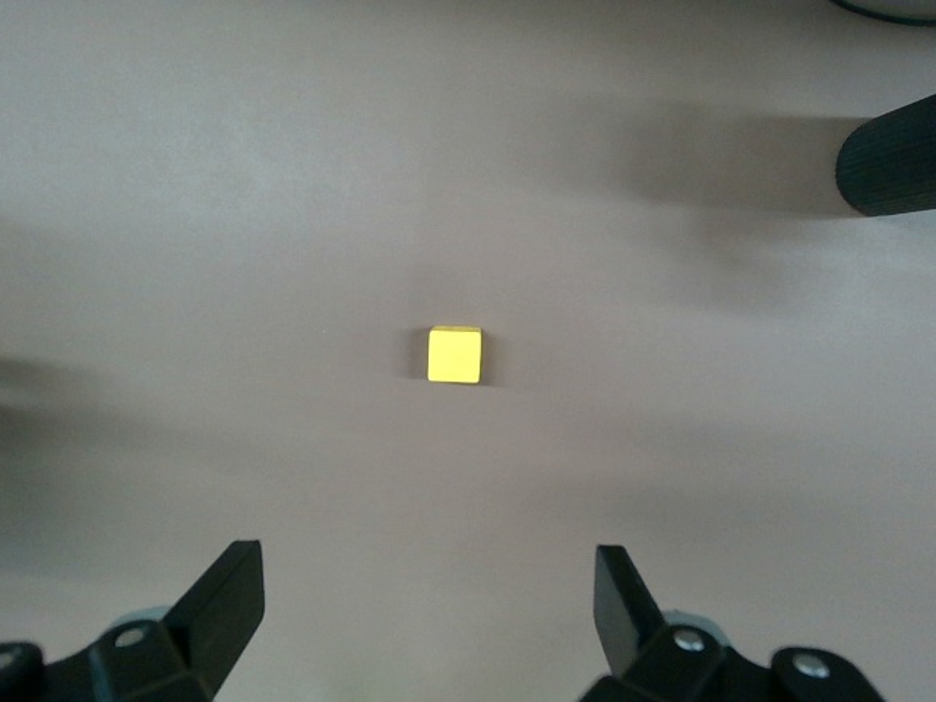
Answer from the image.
How far are the gripper fingertips from the yellow block? No need to be exact. Don't use digits. -> Thirty-eight centimetres
